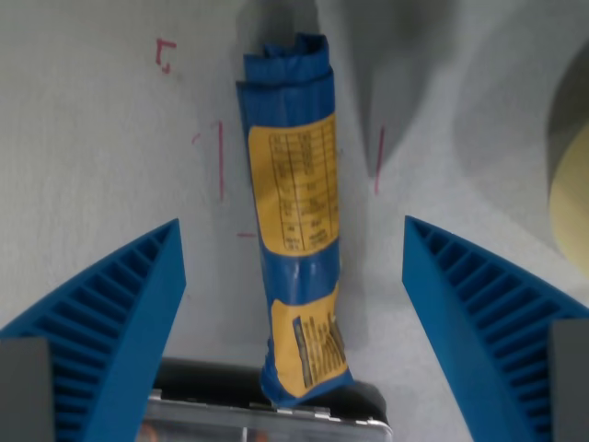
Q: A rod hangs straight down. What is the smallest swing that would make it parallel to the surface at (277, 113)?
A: 64°
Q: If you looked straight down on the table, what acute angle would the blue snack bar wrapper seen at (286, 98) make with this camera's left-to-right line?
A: 84°
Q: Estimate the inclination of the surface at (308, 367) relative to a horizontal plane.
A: 9°
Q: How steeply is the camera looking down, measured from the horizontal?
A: 66°
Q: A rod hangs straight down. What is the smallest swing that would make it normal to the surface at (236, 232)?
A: 0°
